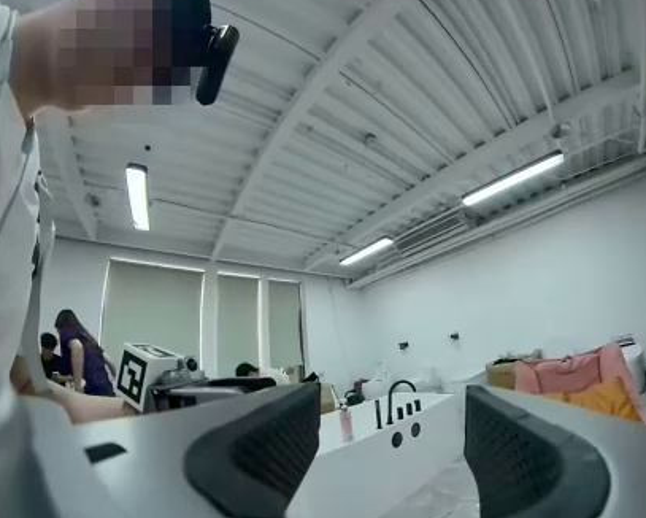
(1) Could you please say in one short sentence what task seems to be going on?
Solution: An open gripper is being held near a white tub, but the exact task isn't clear.
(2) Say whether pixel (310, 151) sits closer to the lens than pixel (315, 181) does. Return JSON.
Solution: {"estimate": true}
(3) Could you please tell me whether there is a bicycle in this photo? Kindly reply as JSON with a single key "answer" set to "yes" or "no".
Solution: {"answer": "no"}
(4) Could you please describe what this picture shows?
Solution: A wide-angle view from between two dark gripper jaws shows a bright white room with a white tub, a black faucet, pink and orange fabric on the right, and people in the background on the left.
